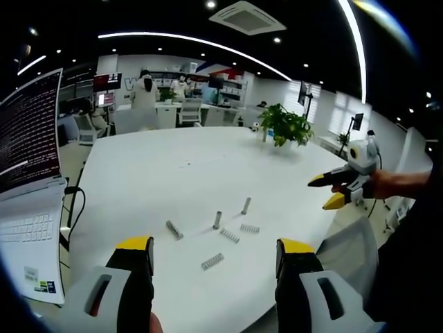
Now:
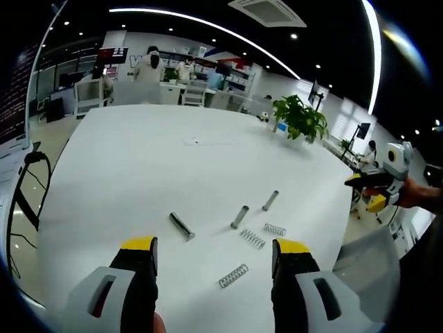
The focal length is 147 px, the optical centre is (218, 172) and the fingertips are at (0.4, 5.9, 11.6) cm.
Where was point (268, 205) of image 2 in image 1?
[245, 210]
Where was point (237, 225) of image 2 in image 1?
[217, 226]
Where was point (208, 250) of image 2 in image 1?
[194, 244]
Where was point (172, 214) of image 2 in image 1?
[168, 222]
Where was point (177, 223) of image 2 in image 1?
[171, 228]
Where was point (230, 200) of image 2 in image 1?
[214, 208]
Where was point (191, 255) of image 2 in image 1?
[181, 249]
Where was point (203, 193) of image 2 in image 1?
[193, 205]
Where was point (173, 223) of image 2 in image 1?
[168, 228]
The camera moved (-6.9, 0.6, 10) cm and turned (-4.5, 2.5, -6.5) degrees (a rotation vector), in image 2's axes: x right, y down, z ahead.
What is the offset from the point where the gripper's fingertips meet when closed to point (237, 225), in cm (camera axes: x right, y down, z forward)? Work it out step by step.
In image 1: (217, 226)
Lens distortion: small
Without the rotation = (217, 226) rotated by (4.5, -2.5, 6.5) degrees = (205, 213)
Shift in x = 205 - 237 = -32 px
Pixels from centre = 205 - 218 = -13 px
Depth = (focal length * move right - pixels from centre * move ahead) / shift = (147 * (-6.9) - (-13) * 10) / (-32) = (-1014.3 - (-130)) / (-32) = -884.3 / (-32) = 27.6 cm
Right of the camera: about 3.8 cm
Down from the camera: about 10.4 cm
Offset = (right, down, depth) - fingertips = (3.8, 10.4, 27.6) - (0.4, 5.9, 11.6) = (3.4, 4.5, 16.0) cm
Is that point where the fingertips would close? no
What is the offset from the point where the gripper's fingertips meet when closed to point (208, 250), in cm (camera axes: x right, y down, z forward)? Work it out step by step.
In image 1: (194, 244)
Lens distortion: too large to triangulate
Depth: about 22.1 cm
Right of the camera: about -1.6 cm
Down from the camera: about 12.9 cm
Offset = (right, down, depth) - fingertips = (-1.6, 12.9, 22.1) - (0.4, 5.9, 11.6) = (-2.0, 7.0, 10.5) cm
Is that point where the fingertips would close? no
